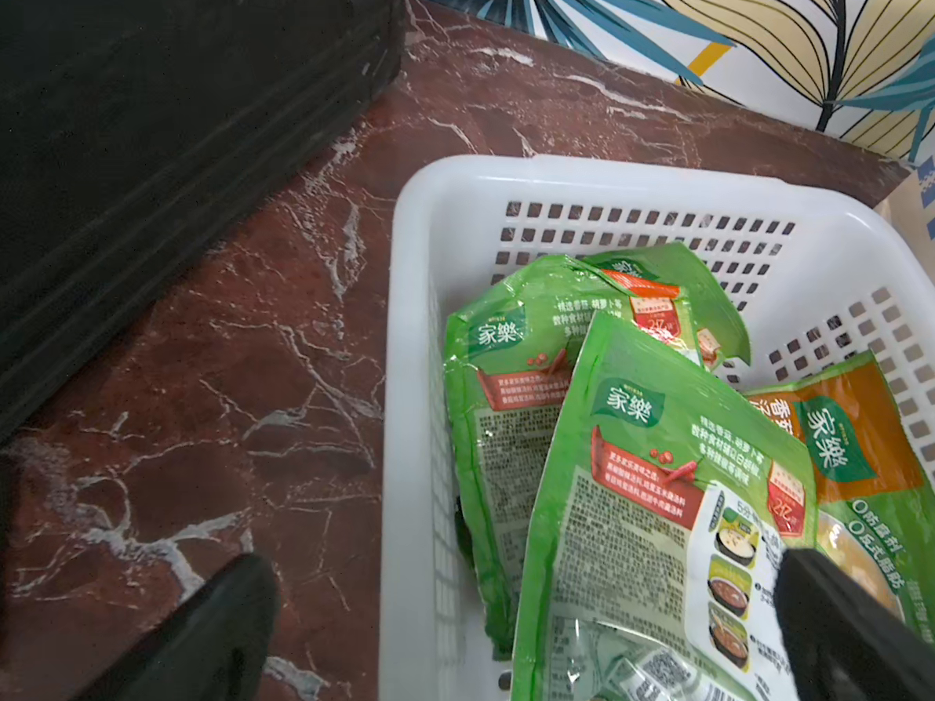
1. Out of the white perforated basket at (826, 283) and the green packet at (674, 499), which is farther from where the gripper's fingertips are?
The white perforated basket
2. Which horizontal direction does the black case at (89, 5) take toward the green packet in this image, right or left?
Right
3. To get to the white perforated basket at (826, 283), which way along the depth axis does the black case at (89, 5) move, closer to the camera or farther from it?
Farther
